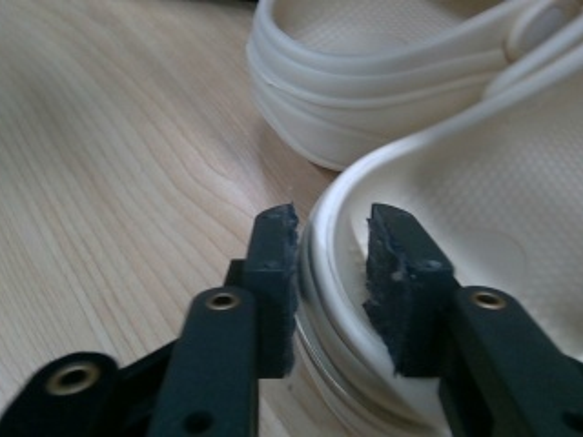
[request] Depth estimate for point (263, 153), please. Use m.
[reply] 0.195 m.
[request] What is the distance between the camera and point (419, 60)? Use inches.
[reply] 5.4 in.
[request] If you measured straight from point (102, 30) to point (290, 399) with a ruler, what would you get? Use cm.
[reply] 24.8 cm.
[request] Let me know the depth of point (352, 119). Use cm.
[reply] 15.3 cm.
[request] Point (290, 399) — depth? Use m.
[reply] 0.134 m.
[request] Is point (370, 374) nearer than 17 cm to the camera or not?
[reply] Yes.
